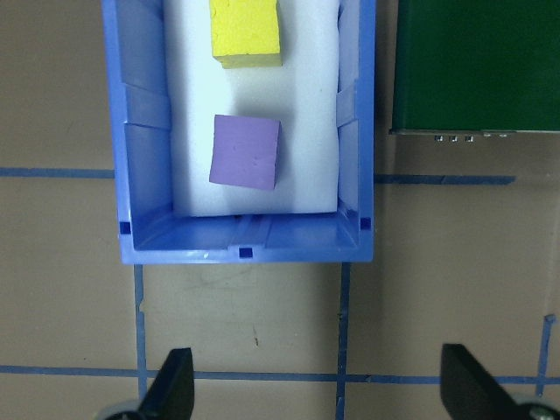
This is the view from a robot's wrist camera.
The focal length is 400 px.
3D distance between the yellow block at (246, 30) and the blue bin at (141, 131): 122 millimeters.
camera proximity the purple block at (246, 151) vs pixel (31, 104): The purple block at (246, 151).
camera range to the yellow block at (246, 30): 338 millimeters.
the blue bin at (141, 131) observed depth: 338 millimeters.
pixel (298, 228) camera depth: 379 millimeters.
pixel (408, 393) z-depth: 485 millimeters.
